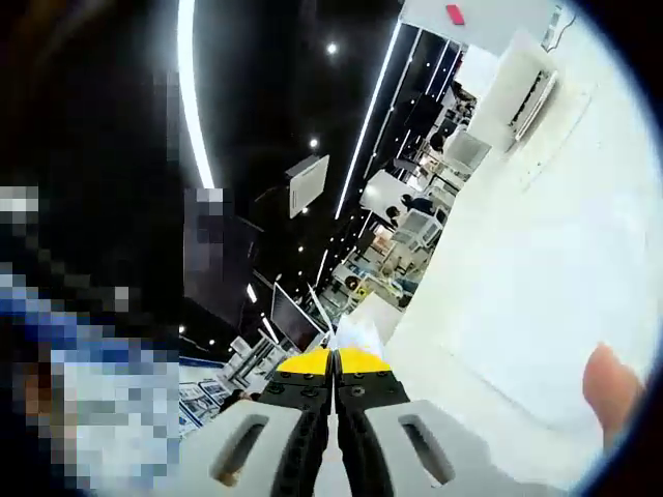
range to the point at 313,93 (m):
2.51
farther of the point at 447,254 and the point at 262,109:
point at 262,109
the point at 294,165 observed depth (m):
3.31
